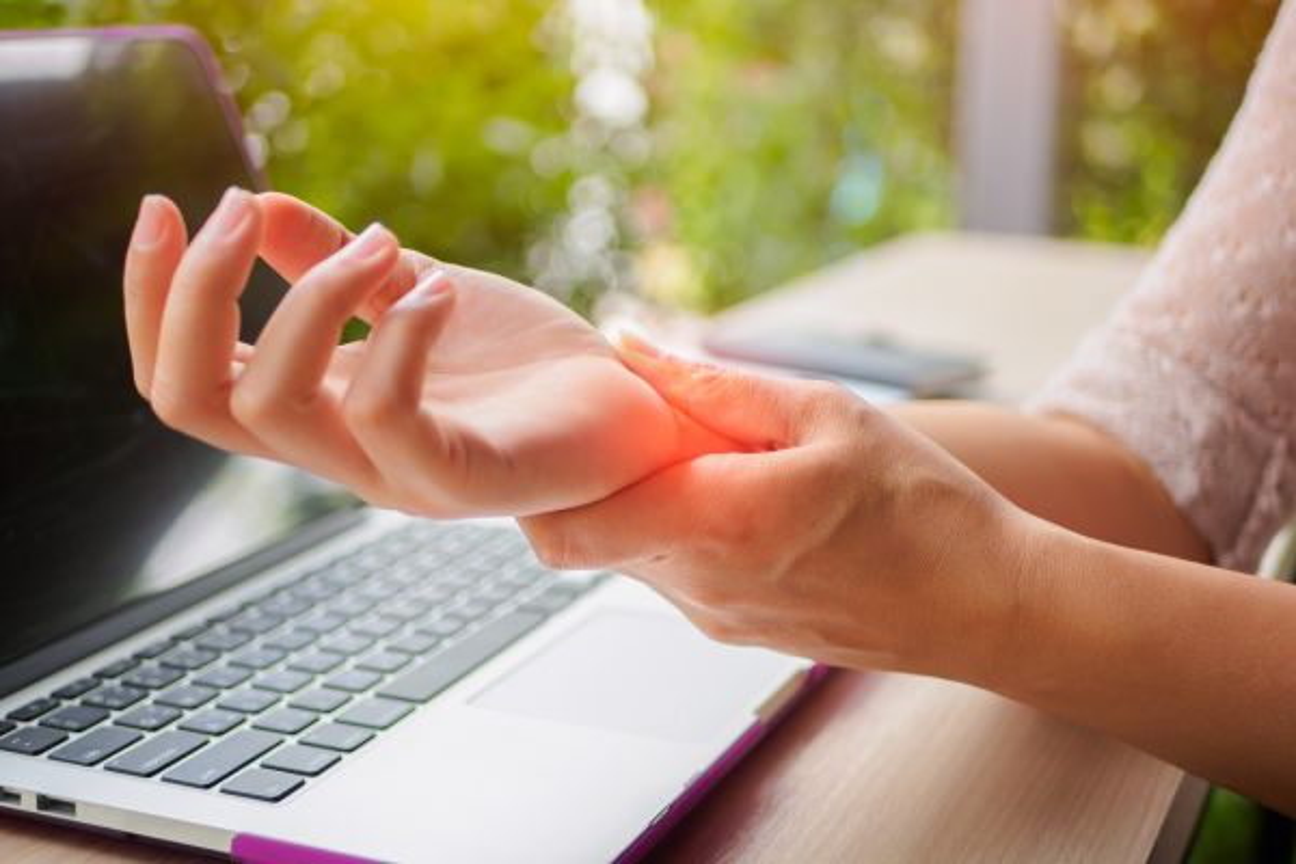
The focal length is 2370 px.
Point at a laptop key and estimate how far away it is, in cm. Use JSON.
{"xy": [461, 657], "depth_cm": 82.4}
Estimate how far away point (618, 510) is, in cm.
70.0
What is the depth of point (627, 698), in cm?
80.1
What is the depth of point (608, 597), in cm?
88.7
